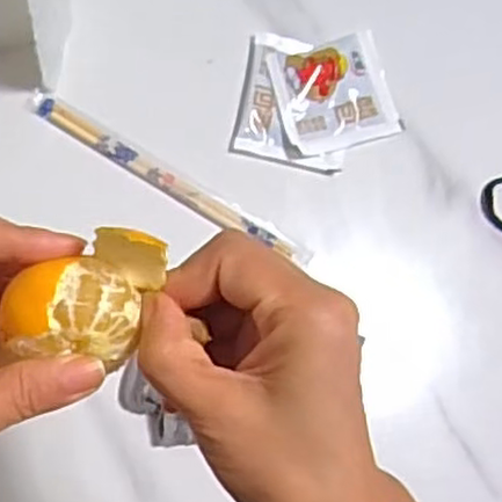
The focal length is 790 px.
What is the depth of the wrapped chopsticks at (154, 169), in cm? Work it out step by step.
Edges: (33, 101), (306, 263)
True span ≈ 21.6 cm
Span in pixels = √((306 - 33)² + (263 - 101)²) = 317 px
Depth = focal length × true span / span in pixels = 790 × 21.6 / 317 = 53.8 cm
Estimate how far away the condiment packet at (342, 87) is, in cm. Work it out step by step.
Edges: (277, 109), (386, 82)
True span ≈ 7.9 cm
Span in pixels = √((386 - 277)² + (109 - 82)²) = 112 px
Depth = focal length × true span / span in pixels = 790 × 7.9 / 112 = 55.7 cm
